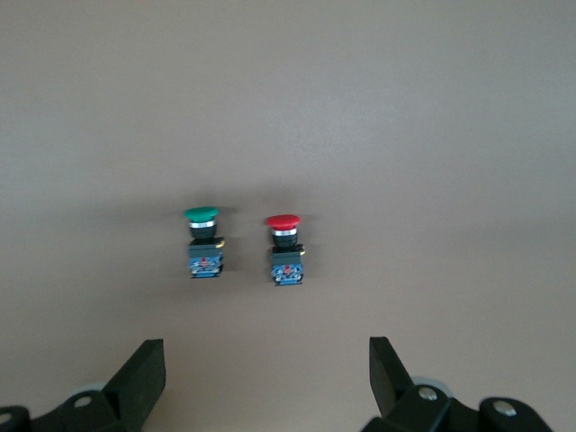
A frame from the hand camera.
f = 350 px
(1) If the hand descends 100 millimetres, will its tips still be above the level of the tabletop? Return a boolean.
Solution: true
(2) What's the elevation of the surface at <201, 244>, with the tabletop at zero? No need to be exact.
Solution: about 23 millimetres
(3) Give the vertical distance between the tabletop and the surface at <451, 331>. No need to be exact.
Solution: about 0 millimetres
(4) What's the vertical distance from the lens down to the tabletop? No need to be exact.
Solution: about 412 millimetres
